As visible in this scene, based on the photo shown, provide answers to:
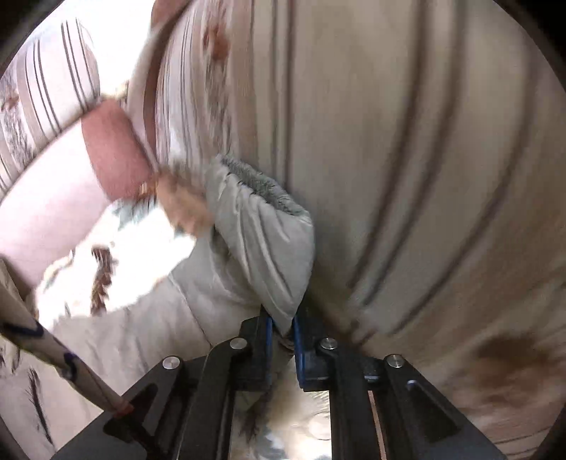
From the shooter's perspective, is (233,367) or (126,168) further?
(126,168)

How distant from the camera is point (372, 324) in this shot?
4.35 inches

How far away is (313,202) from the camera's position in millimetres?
112

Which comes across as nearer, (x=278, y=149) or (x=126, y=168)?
(x=278, y=149)

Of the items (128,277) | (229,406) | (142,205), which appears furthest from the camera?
(142,205)

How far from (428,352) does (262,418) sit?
0.464ft

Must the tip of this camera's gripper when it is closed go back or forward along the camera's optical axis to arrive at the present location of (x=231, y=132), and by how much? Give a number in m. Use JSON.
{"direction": "forward", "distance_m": 0.024}

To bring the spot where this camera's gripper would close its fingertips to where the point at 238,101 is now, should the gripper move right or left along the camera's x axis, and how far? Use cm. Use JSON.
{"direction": "left", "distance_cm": 2.9}

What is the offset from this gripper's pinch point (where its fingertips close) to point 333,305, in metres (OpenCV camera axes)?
(0.035, 0.005, 0.009)

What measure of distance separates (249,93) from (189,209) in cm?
20.4

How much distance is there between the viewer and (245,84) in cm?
11.0

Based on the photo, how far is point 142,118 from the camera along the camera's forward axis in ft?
0.974

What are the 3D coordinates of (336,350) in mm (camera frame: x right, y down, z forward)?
(21, 40, 72)

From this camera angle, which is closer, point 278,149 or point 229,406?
point 229,406

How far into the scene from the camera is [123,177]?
0.328 metres

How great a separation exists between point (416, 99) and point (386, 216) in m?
0.046

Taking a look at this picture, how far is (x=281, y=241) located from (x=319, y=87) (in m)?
0.070

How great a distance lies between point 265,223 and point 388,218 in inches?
2.10

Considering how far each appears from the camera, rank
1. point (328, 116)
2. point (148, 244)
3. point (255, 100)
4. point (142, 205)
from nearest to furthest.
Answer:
point (328, 116), point (255, 100), point (148, 244), point (142, 205)

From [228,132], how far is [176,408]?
179mm

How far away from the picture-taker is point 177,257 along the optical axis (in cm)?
24.7

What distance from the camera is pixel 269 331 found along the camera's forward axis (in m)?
0.089

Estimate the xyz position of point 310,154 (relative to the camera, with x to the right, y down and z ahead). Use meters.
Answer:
(0.015, -0.043, 0.097)

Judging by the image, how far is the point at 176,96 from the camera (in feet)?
0.670

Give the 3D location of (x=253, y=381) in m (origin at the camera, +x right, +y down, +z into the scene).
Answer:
(-0.009, 0.048, 0.064)

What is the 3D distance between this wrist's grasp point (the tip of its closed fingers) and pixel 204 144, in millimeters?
178

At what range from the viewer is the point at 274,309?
0.099 metres
